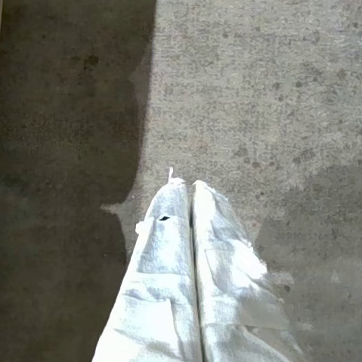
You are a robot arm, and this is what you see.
Operator: Let me know the depth of the surface at (156,79). Measure in inches. Format: JSON
Robot: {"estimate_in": 22.7}
Operator: Estimate the real-world distance between the surface at (184,122) and the surface at (156,79). Measure in inches. Format: JSON
Robot: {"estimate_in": 2.3}
Operator: Report the point-to-point distance between the surface at (193,72) and the surface at (147,137). Measure in inches. Format: JSON
Robot: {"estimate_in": 3.6}
Operator: For this image, determine the depth of the surface at (147,154). Measure in inches. Format: JSON
Robot: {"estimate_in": 22.4}
Operator: Find the depth of the surface at (79,108). Measure in inches. Format: JSON
Robot: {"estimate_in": 22.3}
Operator: What depth would a depth sensor at the camera report for the surface at (147,137)? Measure in inches. Format: JSON
Robot: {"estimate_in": 22.5}
